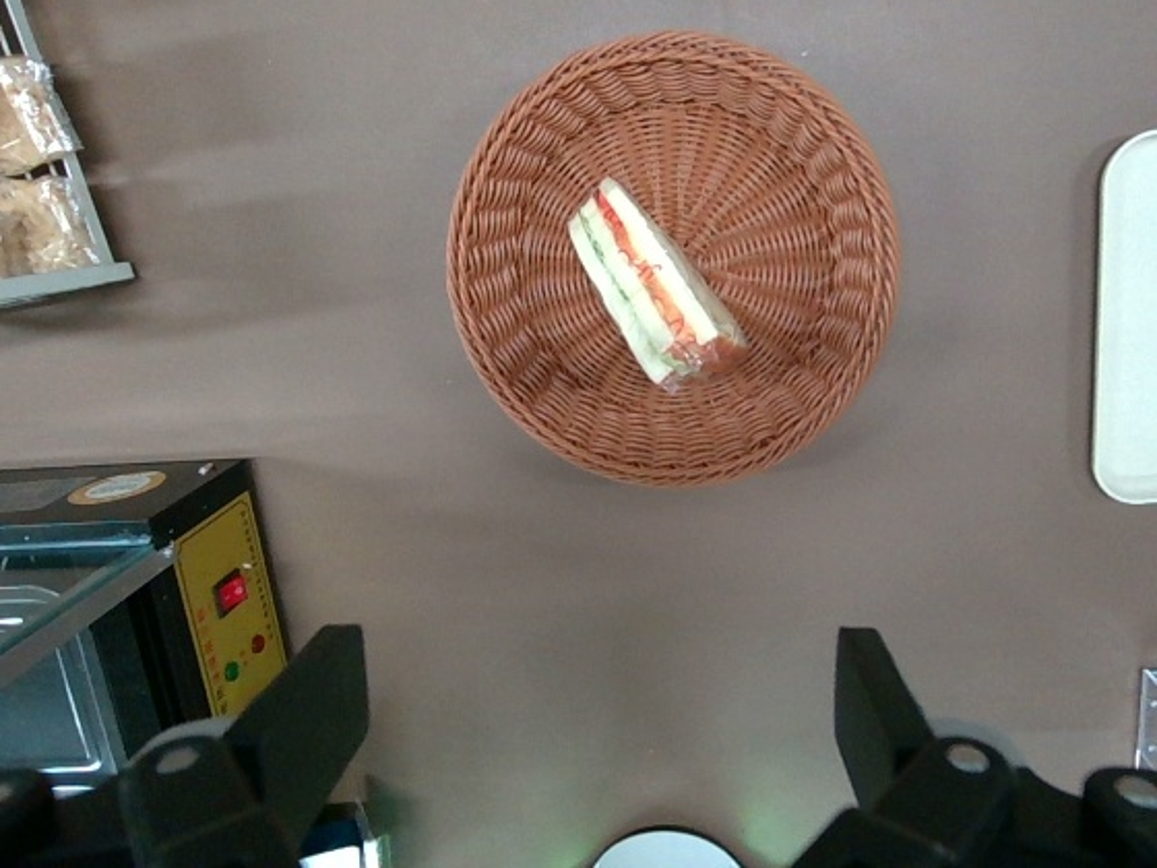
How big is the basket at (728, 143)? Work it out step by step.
Real size ≈ 29.1 cm
Opposite edges: (673, 32), (673, 484)
Apparent size = 484 − 32 = 452 px
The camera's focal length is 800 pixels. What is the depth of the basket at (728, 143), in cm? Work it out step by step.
Distance = focal length × real size / apparent size = 800 × 29.1 / 452 = 51.5 cm
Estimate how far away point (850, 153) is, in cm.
48.9
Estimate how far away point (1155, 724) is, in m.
0.643
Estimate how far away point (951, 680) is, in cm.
64.6
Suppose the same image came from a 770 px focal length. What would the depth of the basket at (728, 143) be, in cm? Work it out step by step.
Distance = focal length × real size / apparent size = 770 × 29.1 / 452 = 49.6 cm
